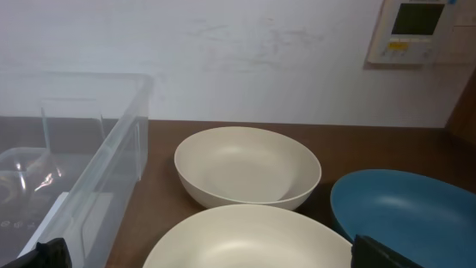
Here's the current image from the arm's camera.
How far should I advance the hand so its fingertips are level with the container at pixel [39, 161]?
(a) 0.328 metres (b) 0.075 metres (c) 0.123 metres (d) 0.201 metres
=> (a) 0.328 metres
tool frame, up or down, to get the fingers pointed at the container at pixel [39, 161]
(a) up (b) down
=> (b) down
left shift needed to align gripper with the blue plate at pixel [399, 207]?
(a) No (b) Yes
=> (a) No
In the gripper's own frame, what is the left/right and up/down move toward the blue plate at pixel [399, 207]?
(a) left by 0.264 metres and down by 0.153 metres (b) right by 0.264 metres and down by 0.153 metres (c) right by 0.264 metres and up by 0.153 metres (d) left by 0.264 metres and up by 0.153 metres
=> (b) right by 0.264 metres and down by 0.153 metres
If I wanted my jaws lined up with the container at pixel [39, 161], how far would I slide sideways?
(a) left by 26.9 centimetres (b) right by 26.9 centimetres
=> (a) left by 26.9 centimetres
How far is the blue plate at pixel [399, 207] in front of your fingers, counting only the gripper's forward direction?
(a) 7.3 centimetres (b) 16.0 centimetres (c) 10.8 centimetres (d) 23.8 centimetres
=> (d) 23.8 centimetres
